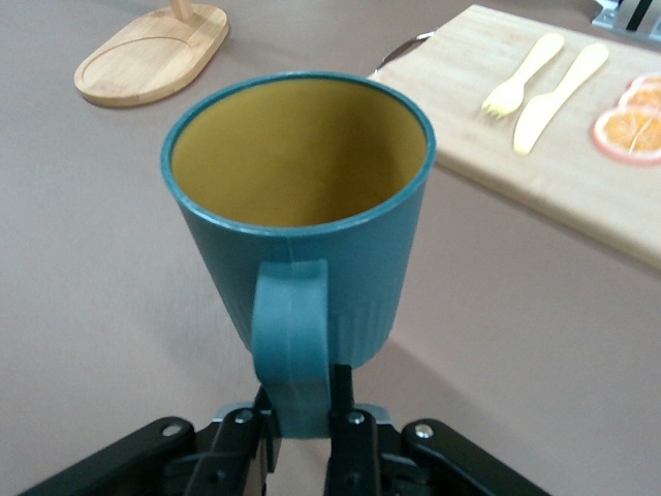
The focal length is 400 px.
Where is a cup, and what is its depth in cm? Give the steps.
Location: (296, 171)
Edge pixels: (263, 77), (385, 341)
Span in pixels = sqrt((385 - 263)^2 + (341 - 77)^2) = 291 px
Actual span ≈ 10.8 cm
Depth = focal length * actual span / span in pixels = 400 * 10.8 / 291 = 14.8 cm
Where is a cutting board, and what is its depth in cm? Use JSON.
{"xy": [606, 198], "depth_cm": 27.2}
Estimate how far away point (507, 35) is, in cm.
41.0
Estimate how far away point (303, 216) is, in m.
0.181
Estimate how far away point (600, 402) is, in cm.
20.9
